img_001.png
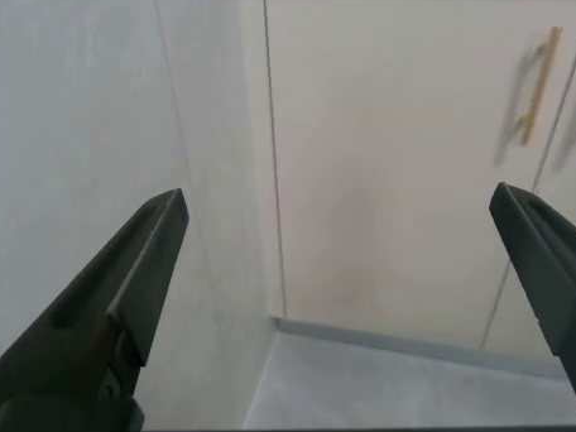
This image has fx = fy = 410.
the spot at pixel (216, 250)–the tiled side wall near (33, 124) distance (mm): 338
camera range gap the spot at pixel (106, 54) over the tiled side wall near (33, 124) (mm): 53
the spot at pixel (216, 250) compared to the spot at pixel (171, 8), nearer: spot at pixel (171, 8)
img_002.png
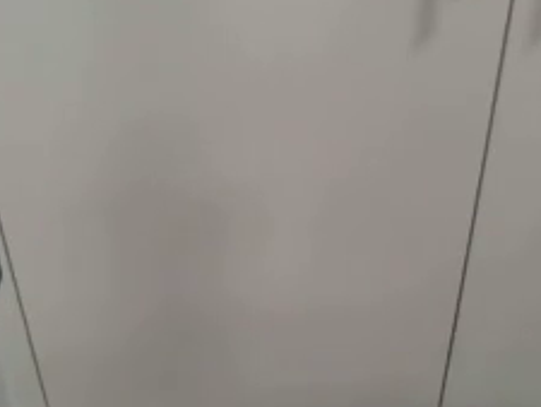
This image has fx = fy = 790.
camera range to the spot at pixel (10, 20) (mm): 552
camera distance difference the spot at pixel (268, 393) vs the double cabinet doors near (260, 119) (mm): 156
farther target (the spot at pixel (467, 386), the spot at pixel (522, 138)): spot at pixel (467, 386)
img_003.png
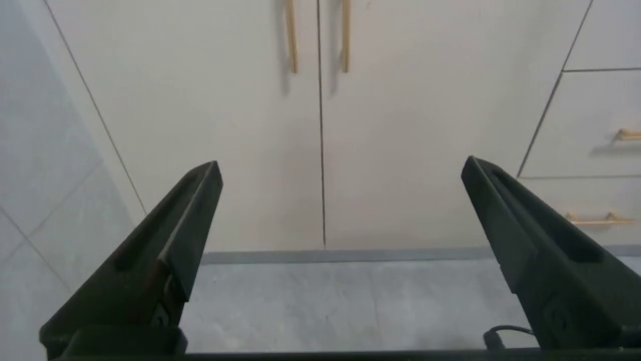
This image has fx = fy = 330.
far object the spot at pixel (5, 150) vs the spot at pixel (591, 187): spot at pixel (591, 187)
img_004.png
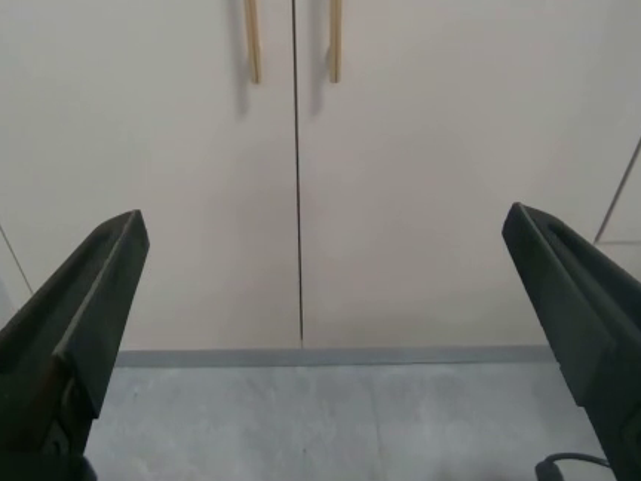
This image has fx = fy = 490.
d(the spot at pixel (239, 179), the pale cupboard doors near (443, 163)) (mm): 245
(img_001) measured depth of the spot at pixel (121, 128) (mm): 345
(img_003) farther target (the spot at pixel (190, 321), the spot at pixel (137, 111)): spot at pixel (190, 321)
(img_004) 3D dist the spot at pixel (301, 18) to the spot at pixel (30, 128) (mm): 331
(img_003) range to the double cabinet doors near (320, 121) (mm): 586
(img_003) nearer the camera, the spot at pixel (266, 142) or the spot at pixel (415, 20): spot at pixel (415, 20)
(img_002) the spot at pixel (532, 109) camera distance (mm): 616
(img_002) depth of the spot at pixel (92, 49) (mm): 567
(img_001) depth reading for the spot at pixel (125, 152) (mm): 352
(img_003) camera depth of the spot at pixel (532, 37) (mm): 495
